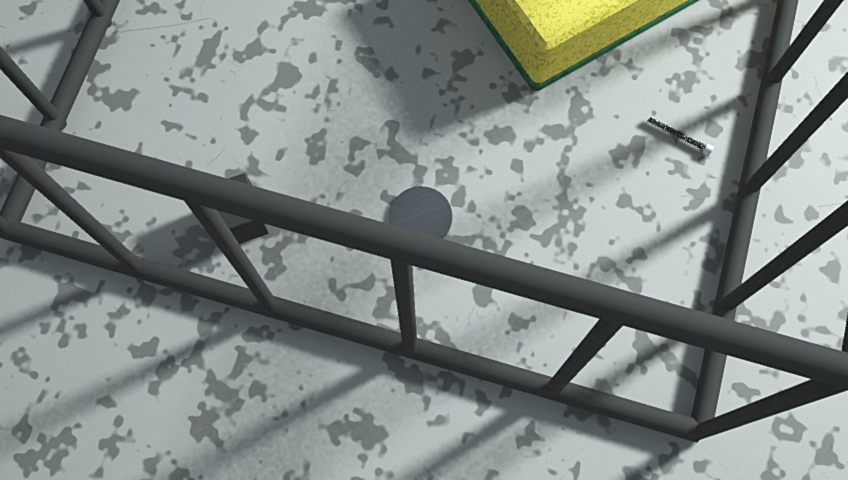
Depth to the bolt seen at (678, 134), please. 14.1 inches
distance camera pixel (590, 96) 14.4 inches
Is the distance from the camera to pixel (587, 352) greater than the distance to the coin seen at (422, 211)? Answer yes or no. No
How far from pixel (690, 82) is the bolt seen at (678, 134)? 1.0 inches
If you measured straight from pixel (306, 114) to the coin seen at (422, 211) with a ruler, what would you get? 2.4 inches
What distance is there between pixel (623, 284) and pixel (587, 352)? 4.0 inches
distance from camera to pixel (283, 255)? 13.7 inches
